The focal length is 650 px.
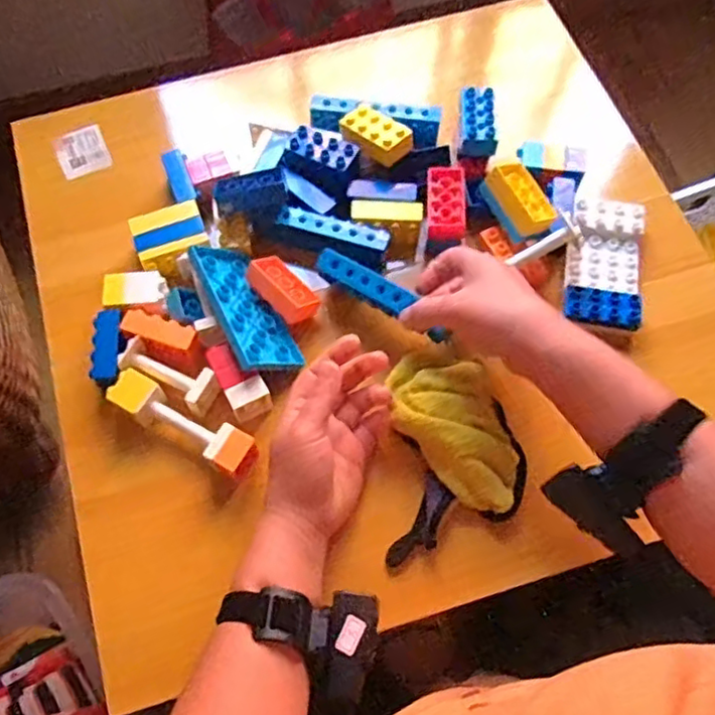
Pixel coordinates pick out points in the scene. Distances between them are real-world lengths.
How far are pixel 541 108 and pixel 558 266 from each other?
3.278 feet

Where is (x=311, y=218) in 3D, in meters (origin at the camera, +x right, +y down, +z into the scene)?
(-0.043, -0.125, 0.611)

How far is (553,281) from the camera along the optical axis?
60.1cm

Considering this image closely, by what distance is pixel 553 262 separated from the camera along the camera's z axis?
0.617 meters

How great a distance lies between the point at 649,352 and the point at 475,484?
0.201m

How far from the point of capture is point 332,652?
0.417 m

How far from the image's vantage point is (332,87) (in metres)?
1.602

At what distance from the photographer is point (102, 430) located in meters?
0.533

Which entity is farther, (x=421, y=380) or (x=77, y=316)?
(x=77, y=316)

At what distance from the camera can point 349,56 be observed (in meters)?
1.569

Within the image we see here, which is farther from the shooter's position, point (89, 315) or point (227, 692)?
point (89, 315)

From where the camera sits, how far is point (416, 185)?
2.034 ft

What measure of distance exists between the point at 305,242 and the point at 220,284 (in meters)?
0.096

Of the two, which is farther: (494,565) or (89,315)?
(89,315)

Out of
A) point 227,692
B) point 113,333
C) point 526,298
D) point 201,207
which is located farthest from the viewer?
point 201,207

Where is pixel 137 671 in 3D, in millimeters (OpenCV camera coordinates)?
(-169, 241, 473)

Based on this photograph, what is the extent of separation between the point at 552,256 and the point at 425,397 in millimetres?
207

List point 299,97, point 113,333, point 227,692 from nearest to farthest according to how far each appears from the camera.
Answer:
1. point 227,692
2. point 113,333
3. point 299,97

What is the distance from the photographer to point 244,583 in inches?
16.76

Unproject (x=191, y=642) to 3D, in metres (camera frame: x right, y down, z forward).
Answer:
(-0.134, 0.231, 0.503)

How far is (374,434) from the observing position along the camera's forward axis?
52.9cm

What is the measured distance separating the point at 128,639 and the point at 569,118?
1365 millimetres

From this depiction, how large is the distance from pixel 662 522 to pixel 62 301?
515mm
